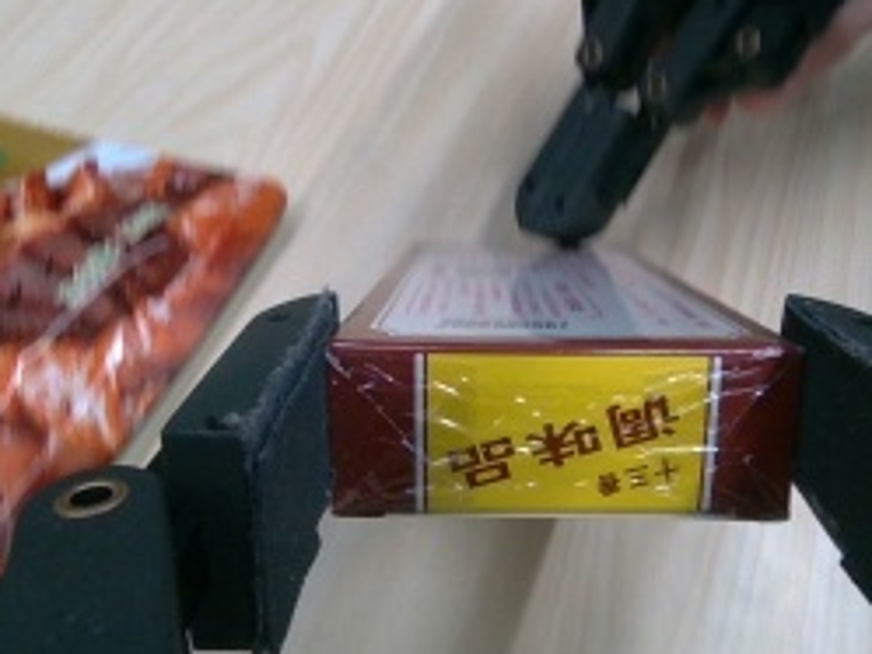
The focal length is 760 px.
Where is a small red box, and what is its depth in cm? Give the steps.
Position in the image: (562, 407)
Opposite edges: (334, 380), (792, 384)
Span in pixels = sqrt((792 - 334)^2 + (384 - 380)^2) = 458 px
Actual span ≈ 5.2 cm
Distance from the camera = focal length * actual span / span in pixels = 760 * 5.2 / 458 = 8.6 cm
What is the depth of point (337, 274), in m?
0.22
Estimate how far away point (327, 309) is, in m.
0.10
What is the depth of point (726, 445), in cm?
8.6
